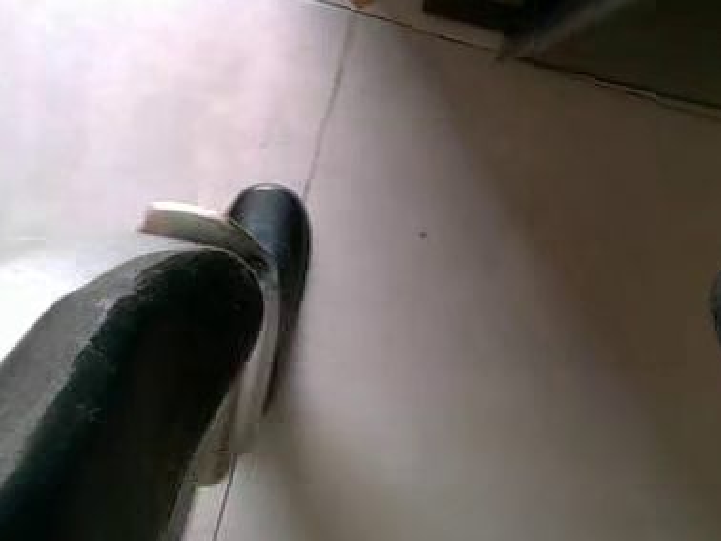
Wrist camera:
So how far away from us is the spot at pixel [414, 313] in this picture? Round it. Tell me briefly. Somewhere near 62cm.
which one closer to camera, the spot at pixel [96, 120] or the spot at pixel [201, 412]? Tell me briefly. The spot at pixel [201, 412], by the look of it.
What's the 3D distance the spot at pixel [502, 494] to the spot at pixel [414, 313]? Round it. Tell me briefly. About 17cm apart.
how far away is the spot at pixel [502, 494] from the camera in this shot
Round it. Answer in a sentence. It's roughly 65cm from the lens.
